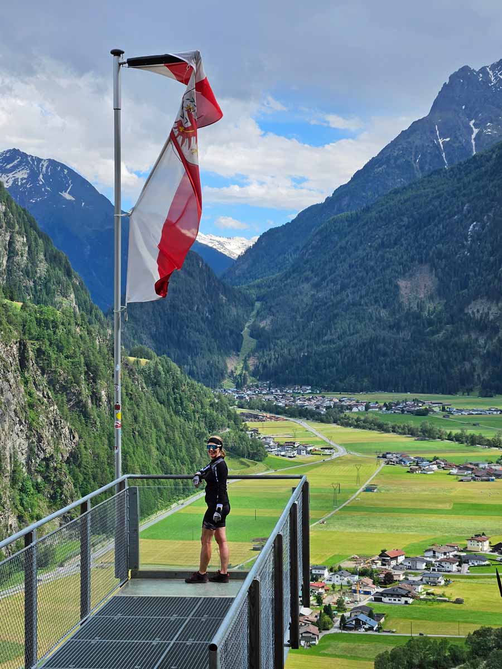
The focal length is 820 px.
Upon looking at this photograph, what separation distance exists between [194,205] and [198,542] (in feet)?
15.8

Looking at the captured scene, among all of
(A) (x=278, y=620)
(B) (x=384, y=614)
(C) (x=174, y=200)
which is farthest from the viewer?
(B) (x=384, y=614)

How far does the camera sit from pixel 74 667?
781cm

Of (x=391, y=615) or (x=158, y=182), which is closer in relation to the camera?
(x=158, y=182)

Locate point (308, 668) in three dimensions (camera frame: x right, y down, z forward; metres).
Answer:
(4.09, 23.89, 58.84)

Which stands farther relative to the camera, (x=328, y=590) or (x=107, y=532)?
(x=328, y=590)

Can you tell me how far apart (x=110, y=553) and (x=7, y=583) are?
2.81 meters

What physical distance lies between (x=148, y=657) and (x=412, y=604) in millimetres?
73760

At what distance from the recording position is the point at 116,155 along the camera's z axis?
11.8 metres

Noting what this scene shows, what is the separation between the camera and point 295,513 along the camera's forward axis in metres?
9.66

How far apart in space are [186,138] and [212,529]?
18.7 feet

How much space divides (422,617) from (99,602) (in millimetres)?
67791

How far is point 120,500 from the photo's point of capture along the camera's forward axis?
10.6m

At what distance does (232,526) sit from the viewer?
16094 millimetres

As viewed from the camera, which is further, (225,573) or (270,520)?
(270,520)

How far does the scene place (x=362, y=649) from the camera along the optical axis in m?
64.7

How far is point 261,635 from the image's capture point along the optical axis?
6844mm

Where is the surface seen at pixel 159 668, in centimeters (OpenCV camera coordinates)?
(-85, 310, 763)

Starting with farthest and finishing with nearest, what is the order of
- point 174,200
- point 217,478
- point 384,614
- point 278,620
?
point 384,614 > point 174,200 > point 217,478 > point 278,620

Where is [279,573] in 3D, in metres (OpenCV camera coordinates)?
(0.27, 2.28, 7.85)

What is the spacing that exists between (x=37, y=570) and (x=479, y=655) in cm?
5787

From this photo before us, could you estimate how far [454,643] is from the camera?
6456 centimetres

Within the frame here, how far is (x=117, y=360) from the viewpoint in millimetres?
11281
